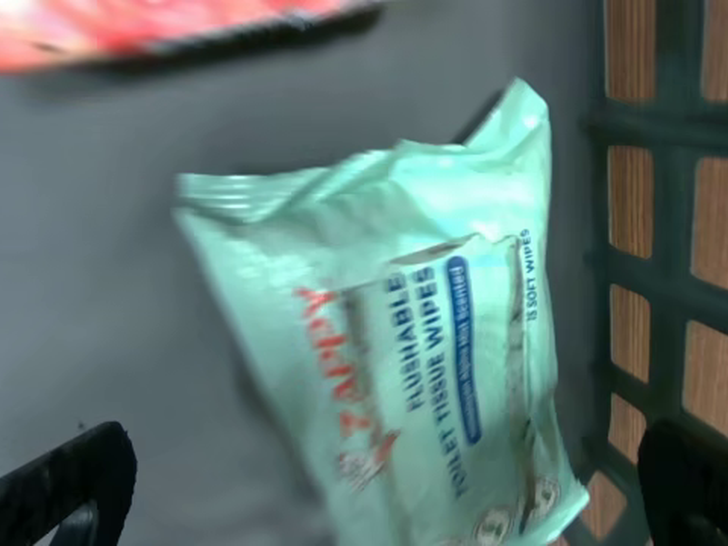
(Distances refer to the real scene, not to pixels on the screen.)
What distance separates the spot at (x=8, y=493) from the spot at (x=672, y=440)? 4.0 in.
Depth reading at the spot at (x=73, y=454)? 3.1 in.
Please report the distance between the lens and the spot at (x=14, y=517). 2.7 in.
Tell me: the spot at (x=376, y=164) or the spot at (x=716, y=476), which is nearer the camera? The spot at (x=716, y=476).
